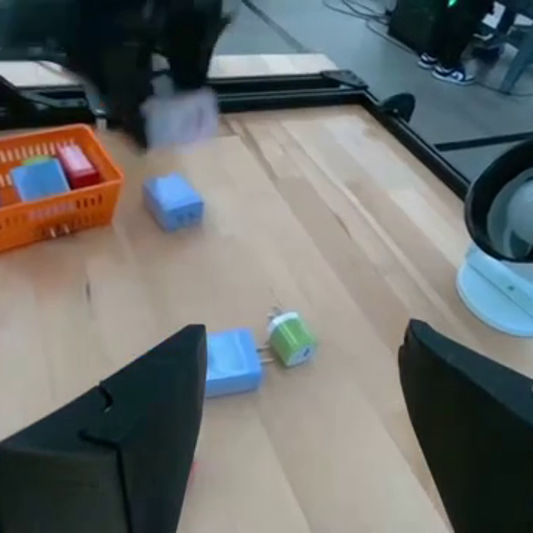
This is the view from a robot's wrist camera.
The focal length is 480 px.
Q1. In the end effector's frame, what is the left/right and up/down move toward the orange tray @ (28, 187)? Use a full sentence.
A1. In the tool frame, pointing the fingers straight at the orange tray @ (28, 187) calls for a shift of 22.8 cm left and 3.5 cm down.

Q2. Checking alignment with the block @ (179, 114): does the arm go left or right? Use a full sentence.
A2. The side of the gripper that the block @ (179, 114) is on is the left.

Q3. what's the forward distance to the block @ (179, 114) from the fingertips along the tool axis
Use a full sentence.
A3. Counting only the direction the gripper points, the block @ (179, 114) is ahead of the jaw tips by 21.9 cm.

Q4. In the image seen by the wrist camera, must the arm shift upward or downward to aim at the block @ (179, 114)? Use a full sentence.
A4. In the camera picture, the jaws need to travel toward the block @ (179, 114) by going up.

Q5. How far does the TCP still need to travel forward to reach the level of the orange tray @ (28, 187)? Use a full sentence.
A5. In the pointing direction, the distance still to close between the jaws and the orange tray @ (28, 187) is 34.4 cm.

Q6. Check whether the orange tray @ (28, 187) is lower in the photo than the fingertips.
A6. No.

